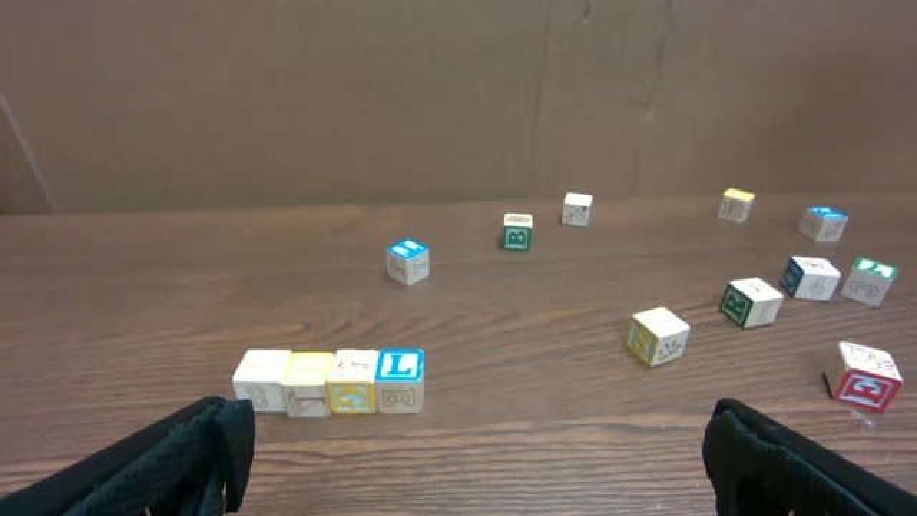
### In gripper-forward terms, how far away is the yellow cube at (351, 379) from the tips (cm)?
Approximately 16.1 cm.

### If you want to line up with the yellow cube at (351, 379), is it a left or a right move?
Left, that's it.

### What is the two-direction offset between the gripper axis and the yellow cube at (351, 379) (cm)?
You'd move 6.8 cm to the left and 12.5 cm down.

